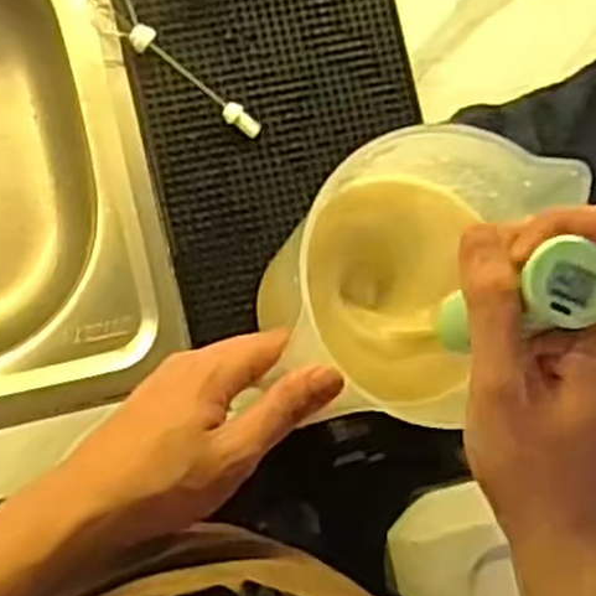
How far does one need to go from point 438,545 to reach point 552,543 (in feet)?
1.014

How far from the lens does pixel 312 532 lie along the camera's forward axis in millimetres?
1387

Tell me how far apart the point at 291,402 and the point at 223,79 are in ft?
1.008

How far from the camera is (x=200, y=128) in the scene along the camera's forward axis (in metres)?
0.667

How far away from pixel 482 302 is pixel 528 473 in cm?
7.0

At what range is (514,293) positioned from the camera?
15.40 inches

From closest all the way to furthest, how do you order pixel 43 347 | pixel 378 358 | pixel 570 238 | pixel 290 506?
pixel 570 238 < pixel 378 358 < pixel 43 347 < pixel 290 506

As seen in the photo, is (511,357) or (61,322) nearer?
(511,357)

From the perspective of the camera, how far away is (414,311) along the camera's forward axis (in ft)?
1.872

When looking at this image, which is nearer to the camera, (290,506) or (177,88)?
(177,88)

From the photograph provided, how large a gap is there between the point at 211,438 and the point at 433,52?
15.49 inches

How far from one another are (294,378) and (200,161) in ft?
0.853

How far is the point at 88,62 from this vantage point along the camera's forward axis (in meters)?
0.651

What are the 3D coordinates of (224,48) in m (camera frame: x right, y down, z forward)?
(-0.052, -0.174, 0.682)

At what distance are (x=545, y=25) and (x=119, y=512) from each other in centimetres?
48.8

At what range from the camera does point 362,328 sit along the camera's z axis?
22.35 inches

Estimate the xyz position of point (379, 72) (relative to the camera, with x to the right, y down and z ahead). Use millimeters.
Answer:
(57, -159, 700)

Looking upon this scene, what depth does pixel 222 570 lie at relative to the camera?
0.411m

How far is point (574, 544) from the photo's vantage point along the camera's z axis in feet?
1.249

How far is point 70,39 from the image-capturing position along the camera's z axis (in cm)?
65.0

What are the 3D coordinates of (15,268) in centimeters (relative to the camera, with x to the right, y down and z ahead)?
(-22.8, -2.4, 76.2)

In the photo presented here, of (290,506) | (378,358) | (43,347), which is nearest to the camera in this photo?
(378,358)

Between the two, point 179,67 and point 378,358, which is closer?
point 378,358
